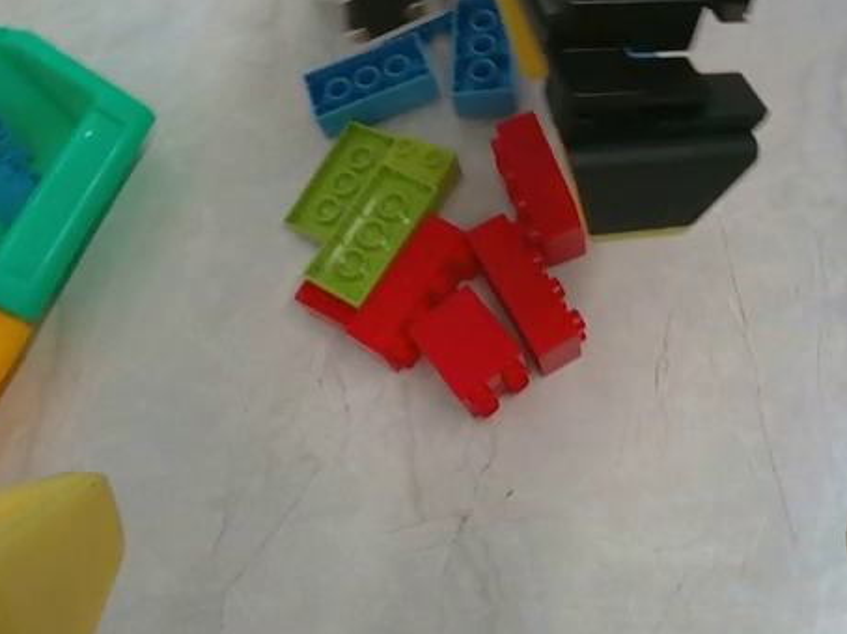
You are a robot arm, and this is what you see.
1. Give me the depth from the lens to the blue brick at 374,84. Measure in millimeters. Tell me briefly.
Roughly 370 mm.
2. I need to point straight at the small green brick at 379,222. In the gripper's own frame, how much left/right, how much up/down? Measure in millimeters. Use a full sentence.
Move the gripper 44 mm to the left and 65 mm down.
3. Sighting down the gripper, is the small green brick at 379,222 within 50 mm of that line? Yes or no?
no
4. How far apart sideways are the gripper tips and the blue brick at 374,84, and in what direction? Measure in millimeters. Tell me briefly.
From here, 53 mm to the left.
